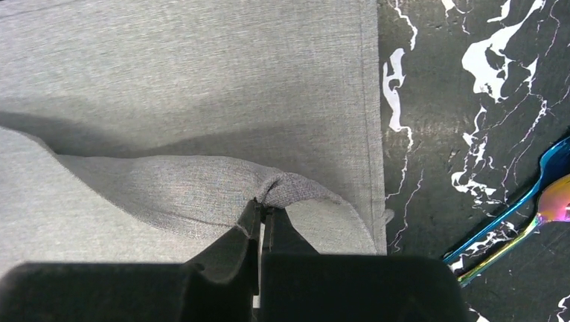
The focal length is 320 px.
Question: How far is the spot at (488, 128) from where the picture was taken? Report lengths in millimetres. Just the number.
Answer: 204

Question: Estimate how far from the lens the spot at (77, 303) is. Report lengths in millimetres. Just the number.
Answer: 30

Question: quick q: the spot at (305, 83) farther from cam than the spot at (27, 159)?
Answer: No.

